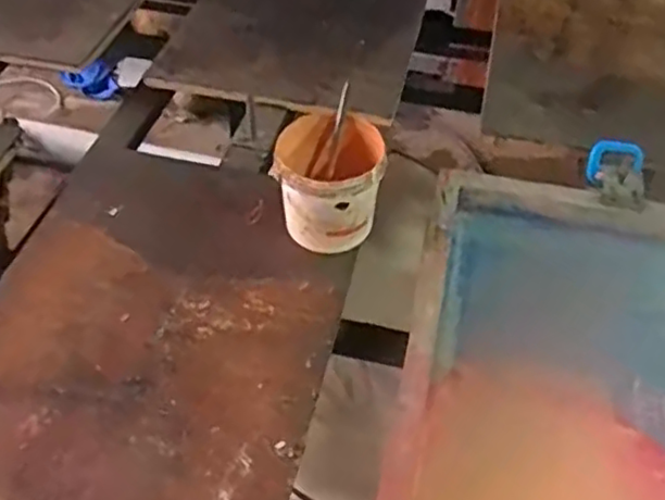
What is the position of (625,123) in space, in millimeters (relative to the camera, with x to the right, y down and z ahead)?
(479, -207, 1138)

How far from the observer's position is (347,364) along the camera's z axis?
1410 mm

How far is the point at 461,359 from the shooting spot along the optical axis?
0.80 m

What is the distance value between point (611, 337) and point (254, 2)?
85.1cm

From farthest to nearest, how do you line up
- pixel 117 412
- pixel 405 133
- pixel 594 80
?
pixel 405 133 → pixel 594 80 → pixel 117 412

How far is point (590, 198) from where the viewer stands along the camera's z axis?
90.9 cm

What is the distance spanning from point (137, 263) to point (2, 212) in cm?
148.6

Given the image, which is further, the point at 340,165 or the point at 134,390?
the point at 340,165

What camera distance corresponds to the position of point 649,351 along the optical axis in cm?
78.7

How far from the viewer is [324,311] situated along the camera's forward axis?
2.605 feet

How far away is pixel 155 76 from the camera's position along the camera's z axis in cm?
113.7

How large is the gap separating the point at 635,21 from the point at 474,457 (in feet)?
3.06

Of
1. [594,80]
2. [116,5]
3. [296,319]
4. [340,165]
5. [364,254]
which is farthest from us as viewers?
[364,254]

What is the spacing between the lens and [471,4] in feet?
8.08

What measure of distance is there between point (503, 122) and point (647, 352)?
43.7 cm

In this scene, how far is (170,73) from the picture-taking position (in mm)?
1144

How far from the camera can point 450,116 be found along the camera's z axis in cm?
229.8

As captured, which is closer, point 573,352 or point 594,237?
point 573,352

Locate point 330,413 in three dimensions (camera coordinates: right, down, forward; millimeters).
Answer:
(-3, 261, 1112)

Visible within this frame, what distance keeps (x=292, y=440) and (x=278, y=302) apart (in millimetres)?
173

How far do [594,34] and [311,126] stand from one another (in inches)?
25.84

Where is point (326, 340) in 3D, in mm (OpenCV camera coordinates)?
(-7, 101, 775)
